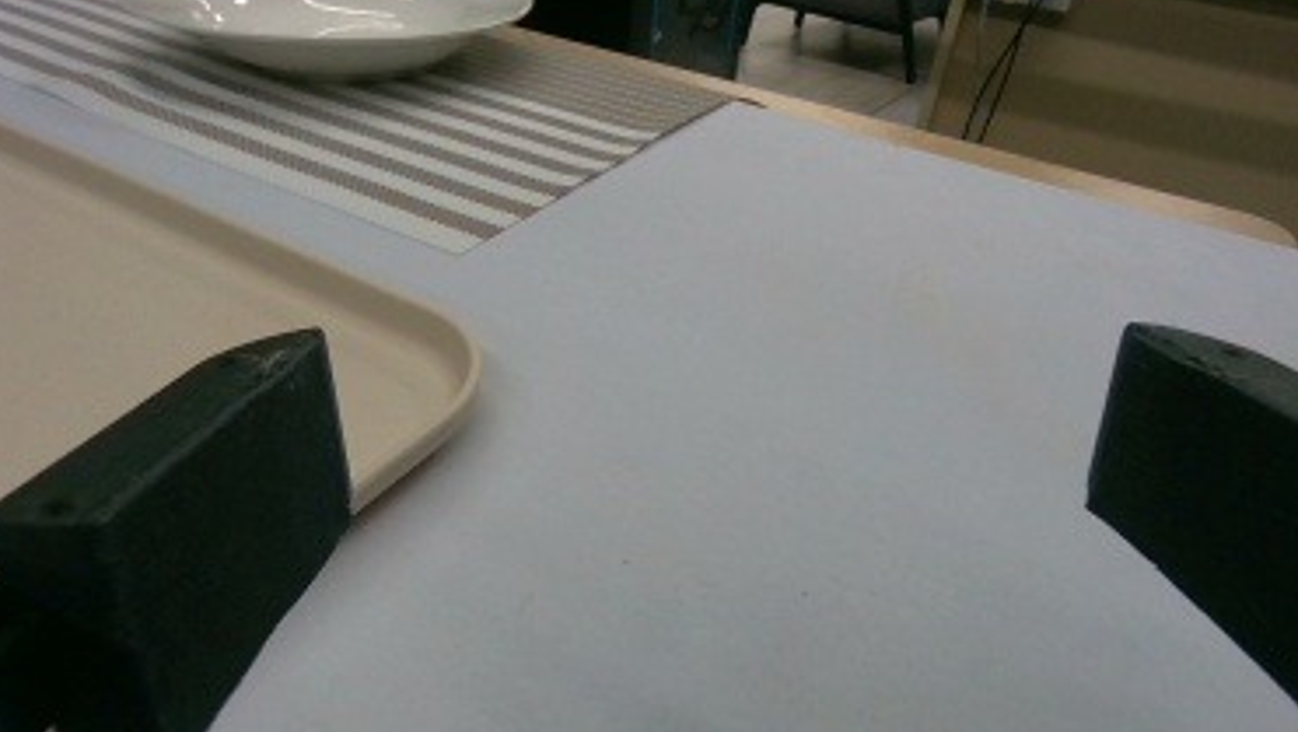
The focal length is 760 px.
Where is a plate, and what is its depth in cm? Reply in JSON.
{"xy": [313, 15], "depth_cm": 46.7}
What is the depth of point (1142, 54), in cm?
126.9
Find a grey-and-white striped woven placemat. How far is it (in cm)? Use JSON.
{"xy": [439, 148], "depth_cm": 34.2}
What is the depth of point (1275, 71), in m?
1.190
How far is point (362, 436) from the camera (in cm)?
18.8
